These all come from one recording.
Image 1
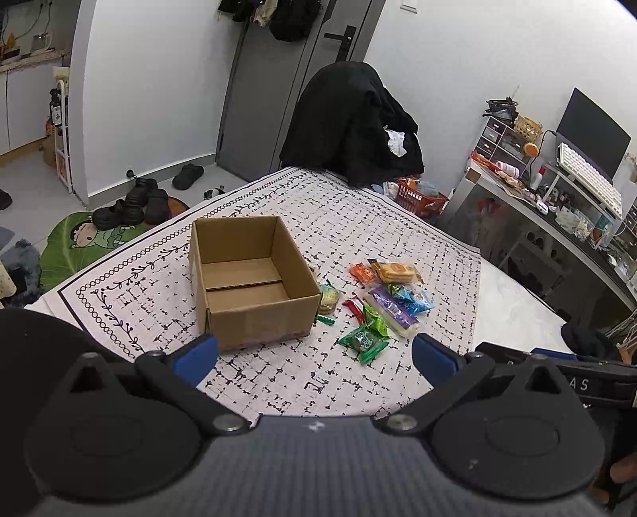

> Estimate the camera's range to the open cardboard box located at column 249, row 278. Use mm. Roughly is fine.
491
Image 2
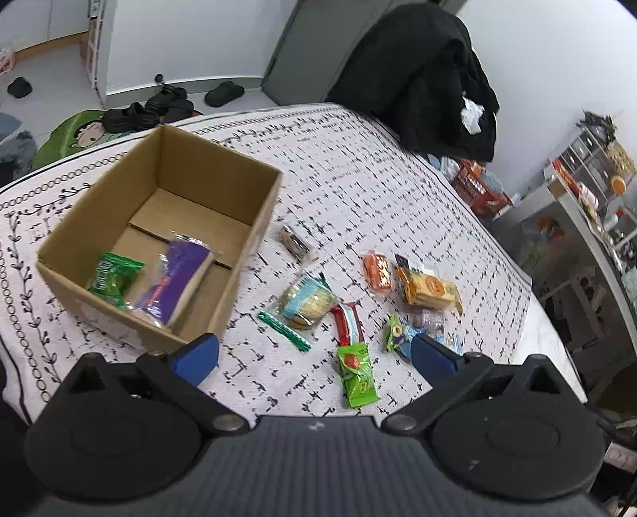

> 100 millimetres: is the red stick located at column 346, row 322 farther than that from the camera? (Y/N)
Y.
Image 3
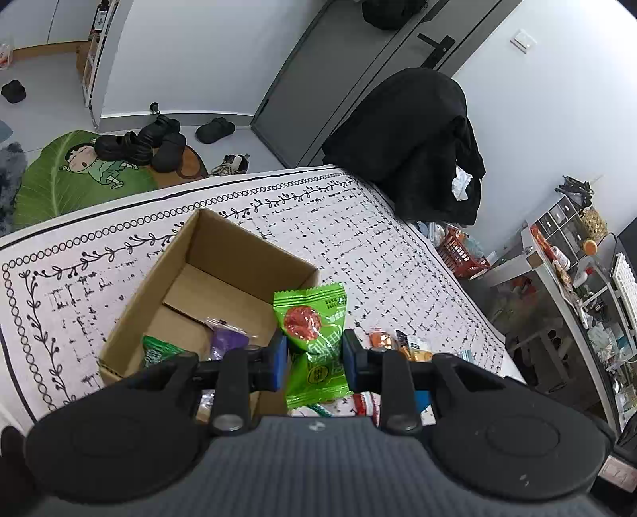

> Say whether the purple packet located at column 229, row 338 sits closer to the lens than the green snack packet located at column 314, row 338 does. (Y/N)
N.
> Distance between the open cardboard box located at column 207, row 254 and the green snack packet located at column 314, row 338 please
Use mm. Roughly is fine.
236
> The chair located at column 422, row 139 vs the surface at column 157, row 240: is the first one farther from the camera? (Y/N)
Y.
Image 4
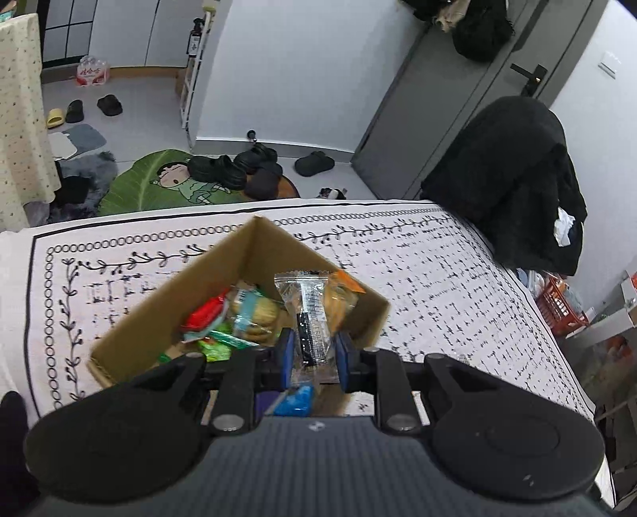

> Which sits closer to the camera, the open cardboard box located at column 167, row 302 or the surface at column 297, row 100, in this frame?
open cardboard box located at column 167, row 302
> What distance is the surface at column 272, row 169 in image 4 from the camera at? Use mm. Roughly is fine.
1191
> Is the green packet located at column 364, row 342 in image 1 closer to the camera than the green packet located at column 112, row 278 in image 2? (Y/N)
N.
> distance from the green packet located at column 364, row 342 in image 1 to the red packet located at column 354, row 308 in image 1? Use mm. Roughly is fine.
84
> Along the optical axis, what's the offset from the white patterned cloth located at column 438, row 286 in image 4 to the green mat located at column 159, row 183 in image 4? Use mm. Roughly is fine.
530
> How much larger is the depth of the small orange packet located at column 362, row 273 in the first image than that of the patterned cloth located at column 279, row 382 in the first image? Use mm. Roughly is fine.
190
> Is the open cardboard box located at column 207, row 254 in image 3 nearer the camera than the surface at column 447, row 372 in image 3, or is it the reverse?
surface at column 447, row 372 in image 3
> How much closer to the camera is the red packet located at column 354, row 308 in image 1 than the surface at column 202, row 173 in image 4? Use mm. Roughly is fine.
528
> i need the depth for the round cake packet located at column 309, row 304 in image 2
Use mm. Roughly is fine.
294
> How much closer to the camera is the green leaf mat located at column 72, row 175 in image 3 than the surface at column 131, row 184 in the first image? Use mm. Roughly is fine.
509
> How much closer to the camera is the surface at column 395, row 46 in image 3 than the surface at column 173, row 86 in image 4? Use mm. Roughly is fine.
581
